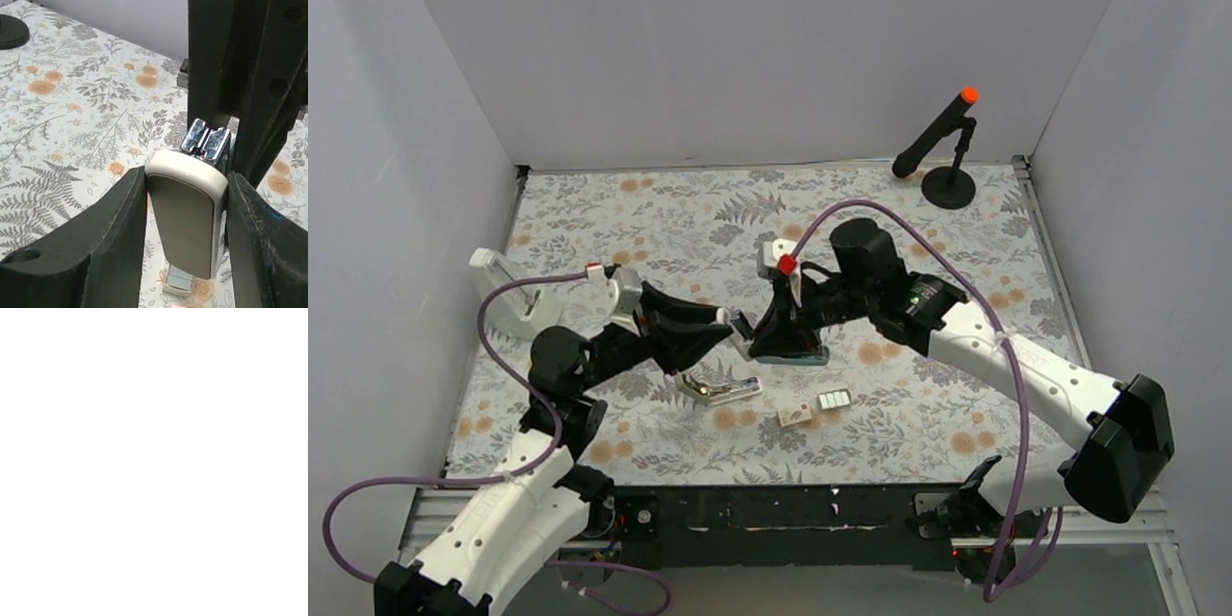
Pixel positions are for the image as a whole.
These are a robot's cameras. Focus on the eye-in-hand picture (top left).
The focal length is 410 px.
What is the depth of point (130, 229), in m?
0.089
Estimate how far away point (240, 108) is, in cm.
20.5
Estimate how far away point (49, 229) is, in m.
0.457
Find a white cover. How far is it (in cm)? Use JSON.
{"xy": [187, 226], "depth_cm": 14.6}
